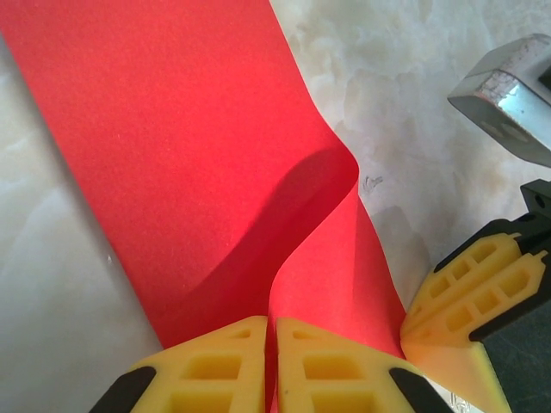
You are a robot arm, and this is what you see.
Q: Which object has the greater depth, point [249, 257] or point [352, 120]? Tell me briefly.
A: Comparing how far point [249, 257] and point [352, 120] are from the camera, the farther is point [352, 120].
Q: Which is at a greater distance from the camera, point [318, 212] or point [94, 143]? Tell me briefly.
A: Out of point [318, 212] and point [94, 143], the one further from the camera is point [318, 212].
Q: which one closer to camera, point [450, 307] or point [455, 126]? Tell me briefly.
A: In the depth comparison of point [450, 307] and point [455, 126], the closer one is point [450, 307].
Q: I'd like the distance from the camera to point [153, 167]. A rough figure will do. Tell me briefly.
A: From the viewpoint of this photo, point [153, 167] is 10 centimeters away.
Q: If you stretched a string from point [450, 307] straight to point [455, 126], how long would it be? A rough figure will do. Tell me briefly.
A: The vector from point [450, 307] to point [455, 126] has a length of 13 centimeters.
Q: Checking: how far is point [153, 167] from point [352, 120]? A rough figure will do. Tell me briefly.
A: Measured point to point, point [153, 167] and point [352, 120] are 9 centimeters apart.
